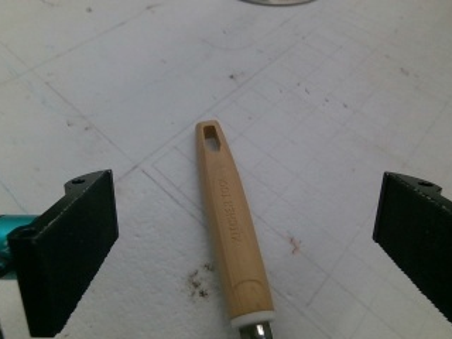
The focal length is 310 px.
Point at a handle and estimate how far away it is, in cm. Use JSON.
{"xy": [240, 266], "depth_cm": 14.3}
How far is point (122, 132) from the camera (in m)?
0.20
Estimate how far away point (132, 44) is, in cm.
25.4
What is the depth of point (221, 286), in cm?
15.5
